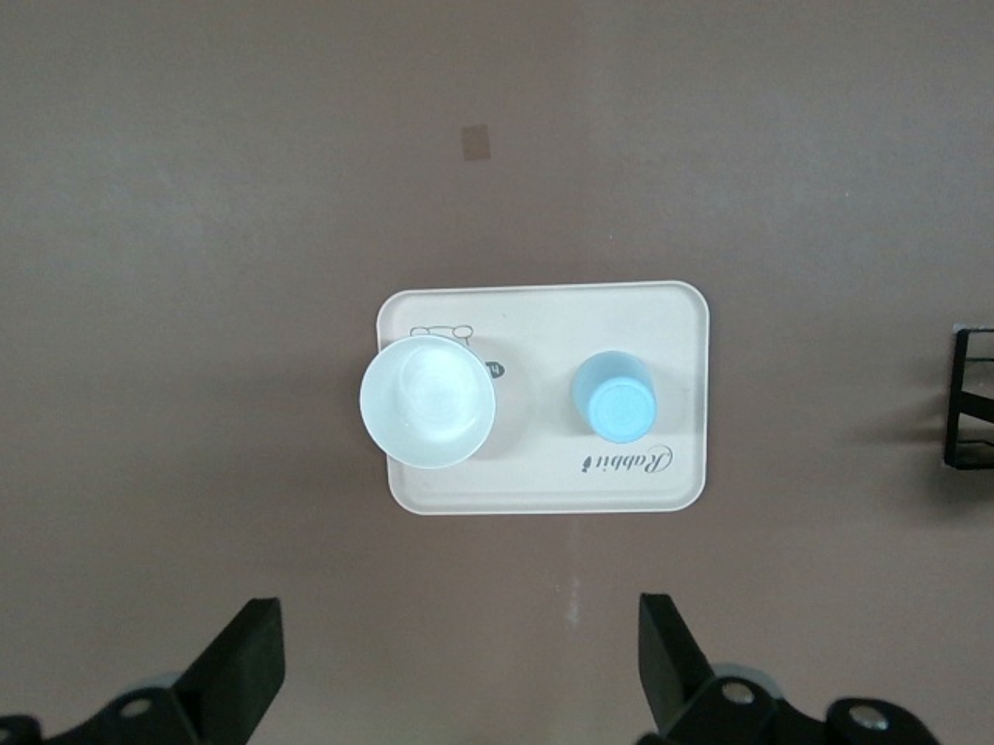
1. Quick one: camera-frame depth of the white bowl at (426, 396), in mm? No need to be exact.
That's 562 mm.
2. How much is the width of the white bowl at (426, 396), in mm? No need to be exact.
My estimate is 118 mm.
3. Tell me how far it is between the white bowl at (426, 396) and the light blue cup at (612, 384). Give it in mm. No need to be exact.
~189 mm
